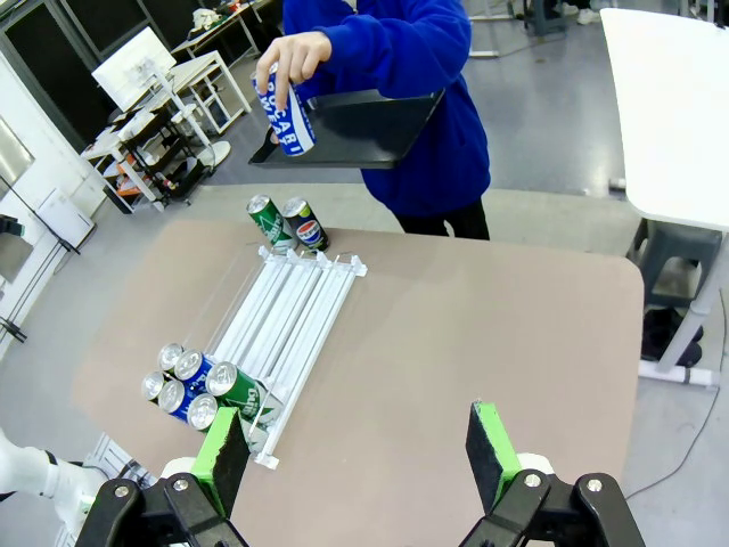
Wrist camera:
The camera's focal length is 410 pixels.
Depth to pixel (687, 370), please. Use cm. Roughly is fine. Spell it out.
One hundred thirteen centimetres

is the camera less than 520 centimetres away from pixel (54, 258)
Yes

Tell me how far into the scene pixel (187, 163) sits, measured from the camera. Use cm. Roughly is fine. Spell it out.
Two hundred ninety-five centimetres

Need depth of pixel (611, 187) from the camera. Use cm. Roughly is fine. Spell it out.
One hundred seventy-five centimetres

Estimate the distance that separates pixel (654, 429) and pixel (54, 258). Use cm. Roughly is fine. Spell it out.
Four hundred fifty-seven centimetres

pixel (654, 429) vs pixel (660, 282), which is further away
Pixel (660, 282)

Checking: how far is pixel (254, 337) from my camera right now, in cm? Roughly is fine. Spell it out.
Seventy-four centimetres

